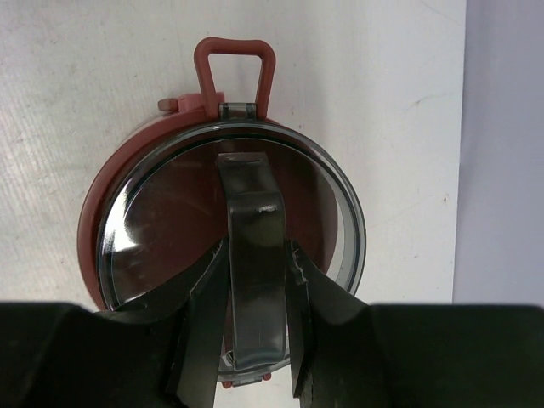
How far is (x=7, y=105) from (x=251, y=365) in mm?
257

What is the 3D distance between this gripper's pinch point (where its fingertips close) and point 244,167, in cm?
3.6

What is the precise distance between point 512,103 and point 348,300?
38.3 cm

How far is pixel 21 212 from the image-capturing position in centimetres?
26.6

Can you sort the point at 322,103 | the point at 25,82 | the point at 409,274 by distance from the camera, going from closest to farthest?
the point at 25,82, the point at 322,103, the point at 409,274

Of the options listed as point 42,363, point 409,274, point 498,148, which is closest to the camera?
point 42,363

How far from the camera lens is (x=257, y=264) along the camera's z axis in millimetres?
137

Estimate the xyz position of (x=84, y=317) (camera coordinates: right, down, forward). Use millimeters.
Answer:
(-20, 12, 36)

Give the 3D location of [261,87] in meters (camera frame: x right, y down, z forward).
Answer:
(-0.005, -0.060, 0.163)

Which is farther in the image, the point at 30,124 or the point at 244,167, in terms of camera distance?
the point at 30,124

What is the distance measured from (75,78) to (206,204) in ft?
0.594

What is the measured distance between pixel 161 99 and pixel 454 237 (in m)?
0.404

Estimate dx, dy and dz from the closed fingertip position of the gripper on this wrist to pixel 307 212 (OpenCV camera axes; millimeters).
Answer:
(25, -14, 29)

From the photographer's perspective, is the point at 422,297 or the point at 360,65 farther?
the point at 422,297

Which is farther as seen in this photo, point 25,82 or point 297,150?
point 25,82

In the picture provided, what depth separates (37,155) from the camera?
260 millimetres

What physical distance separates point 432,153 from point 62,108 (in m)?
0.383

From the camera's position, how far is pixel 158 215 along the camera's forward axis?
0.158m

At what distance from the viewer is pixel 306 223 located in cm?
17.9

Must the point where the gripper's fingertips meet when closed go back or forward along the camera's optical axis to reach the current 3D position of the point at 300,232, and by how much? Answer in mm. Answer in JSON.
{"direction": "forward", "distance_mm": 30}

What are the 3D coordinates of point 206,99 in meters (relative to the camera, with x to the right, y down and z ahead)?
(-0.031, -0.052, 0.158)

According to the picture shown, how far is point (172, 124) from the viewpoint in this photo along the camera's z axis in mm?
161

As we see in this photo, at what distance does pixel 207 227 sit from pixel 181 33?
0.192m

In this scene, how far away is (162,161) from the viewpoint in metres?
0.151

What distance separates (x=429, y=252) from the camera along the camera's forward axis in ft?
1.444

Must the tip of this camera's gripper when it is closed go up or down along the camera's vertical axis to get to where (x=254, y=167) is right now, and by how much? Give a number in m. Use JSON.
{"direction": "up", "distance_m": 0.035}

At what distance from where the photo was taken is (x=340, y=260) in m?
0.190
